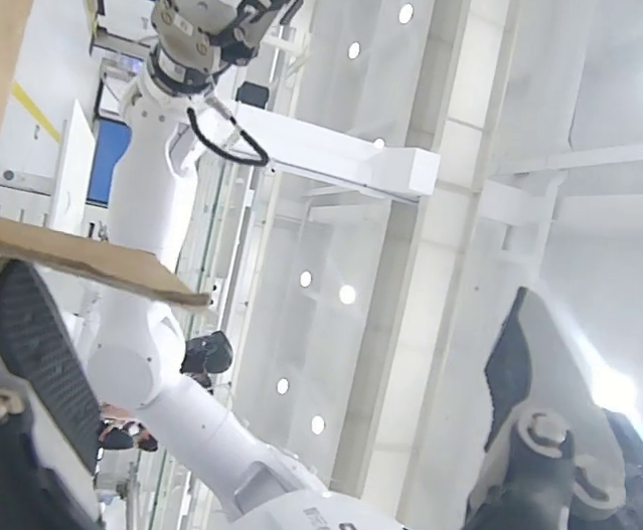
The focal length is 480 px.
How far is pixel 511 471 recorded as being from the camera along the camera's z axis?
0.250 feet

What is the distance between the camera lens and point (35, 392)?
8.5 cm

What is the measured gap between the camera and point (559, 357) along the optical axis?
0.093 m

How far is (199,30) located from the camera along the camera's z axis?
1.298 ft

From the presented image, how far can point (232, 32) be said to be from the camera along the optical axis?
1.308 ft

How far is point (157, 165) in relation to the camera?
1.665 ft
